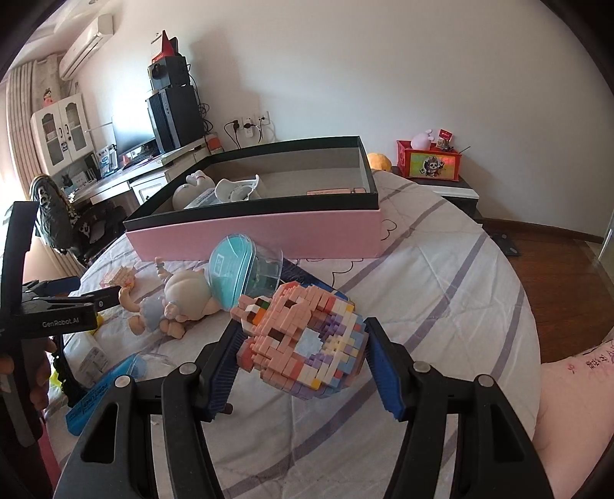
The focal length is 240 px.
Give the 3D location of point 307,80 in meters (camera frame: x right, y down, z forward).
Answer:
(0.026, -1.005, 1.019)

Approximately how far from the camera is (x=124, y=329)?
0.167 m

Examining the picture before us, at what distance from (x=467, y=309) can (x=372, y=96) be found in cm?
131.7

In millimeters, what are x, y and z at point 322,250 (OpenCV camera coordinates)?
(17, -11, 201)

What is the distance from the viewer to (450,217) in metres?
0.225

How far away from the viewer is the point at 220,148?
1268 millimetres

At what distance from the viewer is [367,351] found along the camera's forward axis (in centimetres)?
10.3

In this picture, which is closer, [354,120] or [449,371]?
[449,371]

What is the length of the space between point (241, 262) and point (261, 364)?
0.077 m

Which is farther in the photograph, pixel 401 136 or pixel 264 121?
pixel 264 121

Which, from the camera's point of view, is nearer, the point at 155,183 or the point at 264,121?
the point at 155,183

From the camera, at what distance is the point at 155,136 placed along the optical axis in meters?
0.994

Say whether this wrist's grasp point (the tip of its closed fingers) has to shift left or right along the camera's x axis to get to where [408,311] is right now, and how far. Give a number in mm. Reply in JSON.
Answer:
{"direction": "right", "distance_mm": 71}

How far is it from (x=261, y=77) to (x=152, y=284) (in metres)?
1.362

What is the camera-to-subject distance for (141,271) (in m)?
0.236

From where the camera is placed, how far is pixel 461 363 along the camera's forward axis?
108 millimetres

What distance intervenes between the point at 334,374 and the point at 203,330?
11.7cm

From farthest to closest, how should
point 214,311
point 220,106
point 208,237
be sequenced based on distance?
point 220,106 > point 208,237 > point 214,311

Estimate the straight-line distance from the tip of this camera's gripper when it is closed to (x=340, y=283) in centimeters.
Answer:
6.1

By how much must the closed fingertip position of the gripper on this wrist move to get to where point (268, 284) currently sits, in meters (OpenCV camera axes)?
(-0.024, -0.022, 0.027)

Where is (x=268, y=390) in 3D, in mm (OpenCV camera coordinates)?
(-20, 74, 122)

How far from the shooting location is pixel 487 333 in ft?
0.383

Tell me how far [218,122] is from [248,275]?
1.505 metres

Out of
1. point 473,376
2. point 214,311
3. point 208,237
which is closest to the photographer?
point 473,376

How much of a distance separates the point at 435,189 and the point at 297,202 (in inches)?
41.72

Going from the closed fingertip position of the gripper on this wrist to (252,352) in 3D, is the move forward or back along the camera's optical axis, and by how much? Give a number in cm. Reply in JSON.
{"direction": "back", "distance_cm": 3.8}

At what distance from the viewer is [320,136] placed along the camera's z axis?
4.037ft
